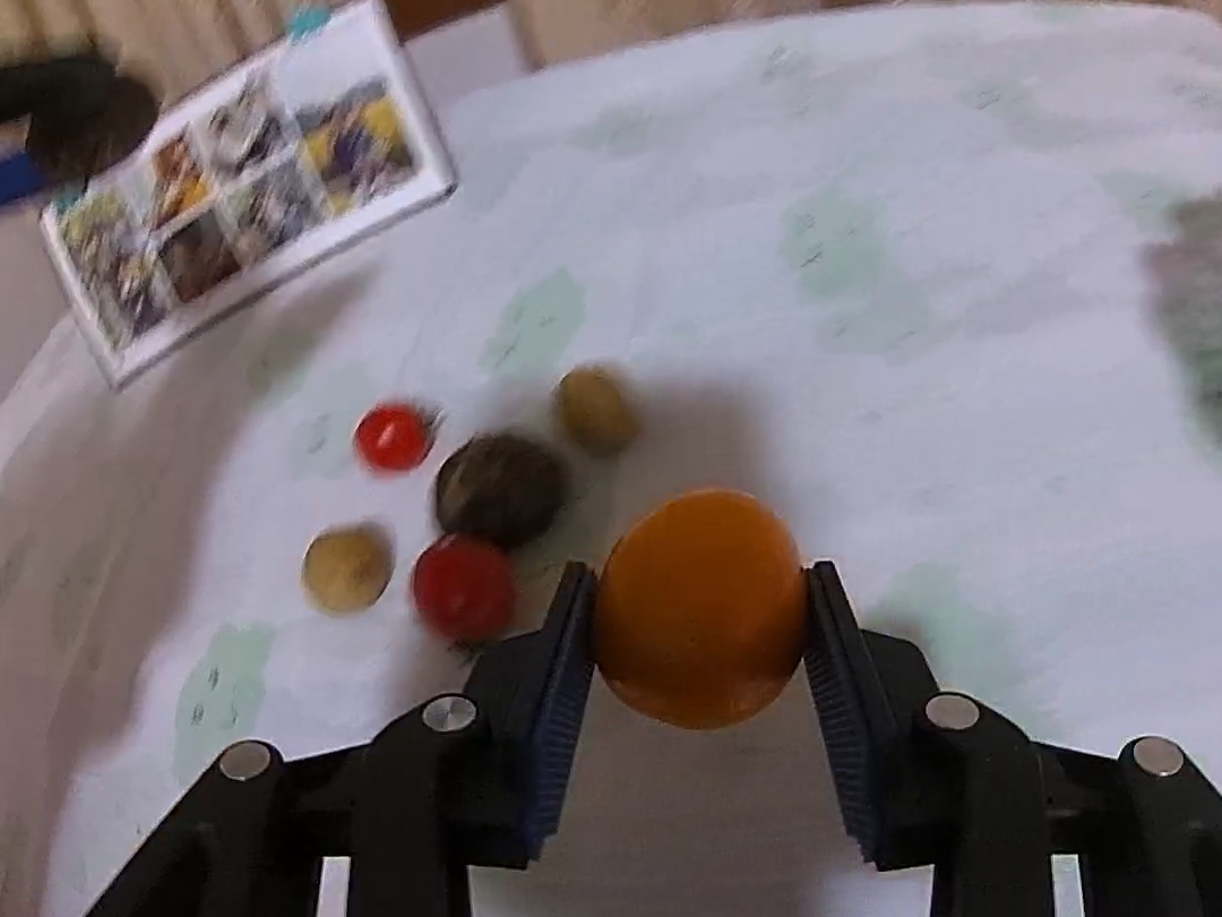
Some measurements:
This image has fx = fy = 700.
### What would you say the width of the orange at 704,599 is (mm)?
Around 33 millimeters

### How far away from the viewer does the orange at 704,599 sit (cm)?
Around 10.1 centimeters

